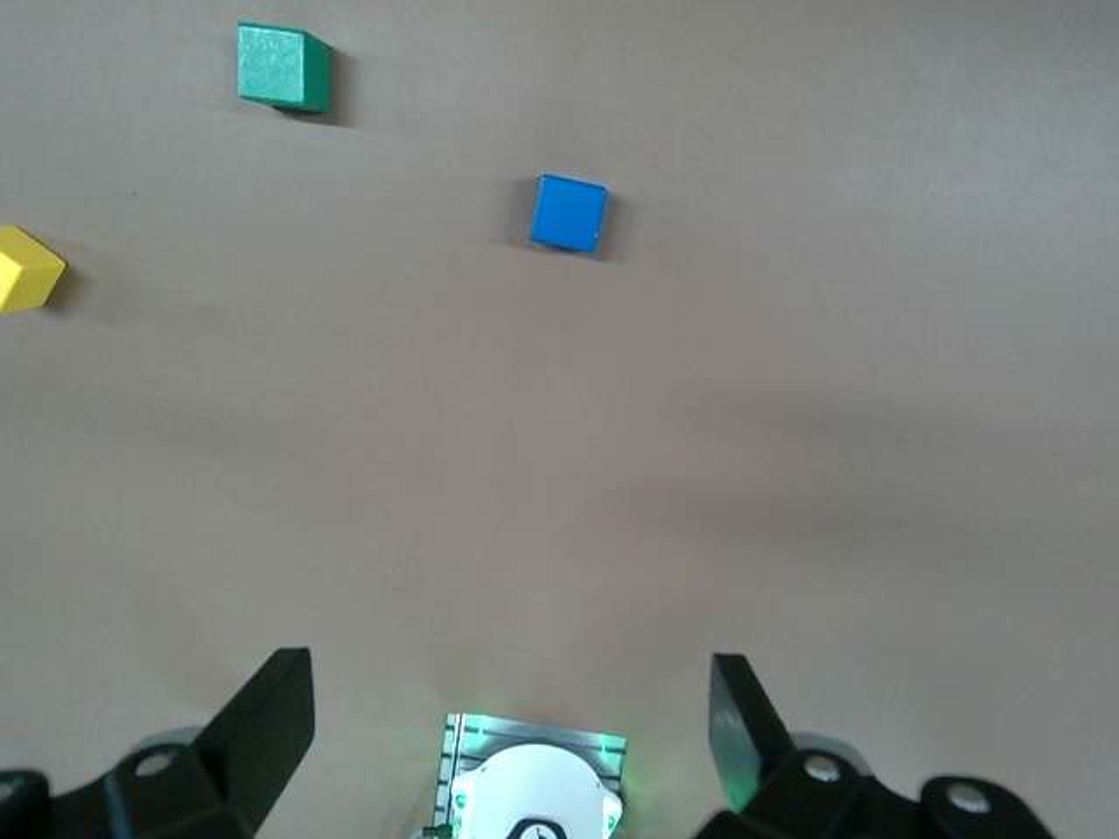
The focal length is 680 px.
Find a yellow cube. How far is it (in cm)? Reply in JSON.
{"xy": [27, 266], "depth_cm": 53.5}
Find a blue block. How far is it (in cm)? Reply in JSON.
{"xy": [572, 214], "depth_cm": 50.8}
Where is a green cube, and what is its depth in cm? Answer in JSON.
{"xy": [284, 67], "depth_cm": 47.7}
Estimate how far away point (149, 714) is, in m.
0.72
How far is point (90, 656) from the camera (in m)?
0.70
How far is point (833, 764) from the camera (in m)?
0.10
